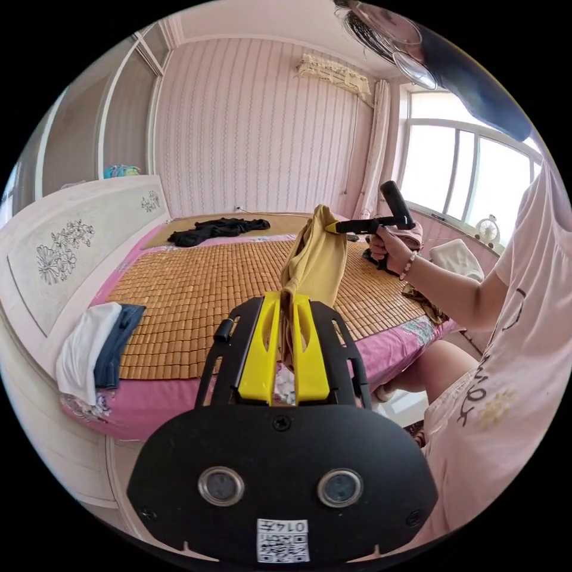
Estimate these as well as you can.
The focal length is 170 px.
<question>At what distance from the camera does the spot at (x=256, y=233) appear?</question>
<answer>127.3 cm or so.</answer>
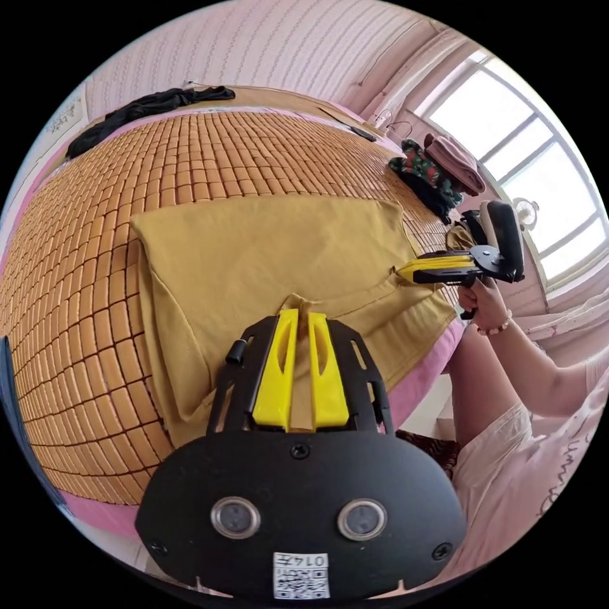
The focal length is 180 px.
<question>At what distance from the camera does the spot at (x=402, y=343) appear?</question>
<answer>24.3 cm or so.</answer>
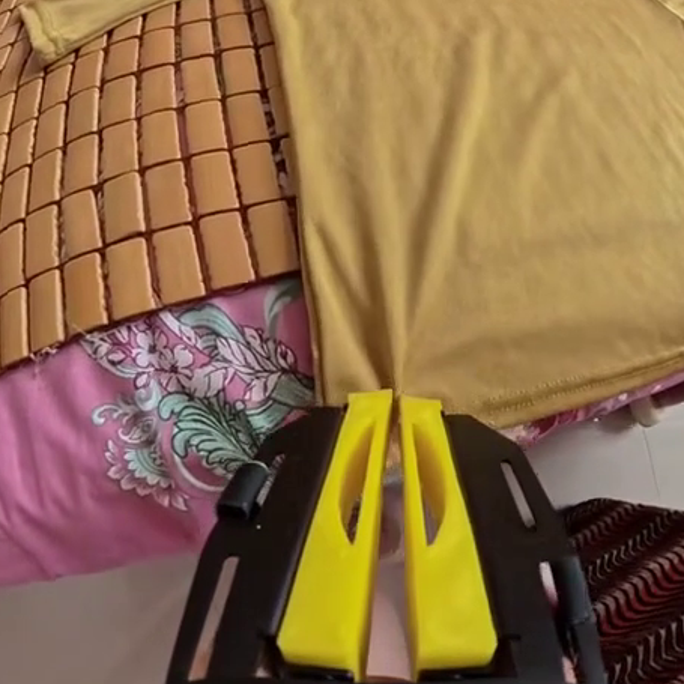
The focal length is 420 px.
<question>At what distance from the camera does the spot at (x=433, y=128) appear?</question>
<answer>23.0 cm or so.</answer>
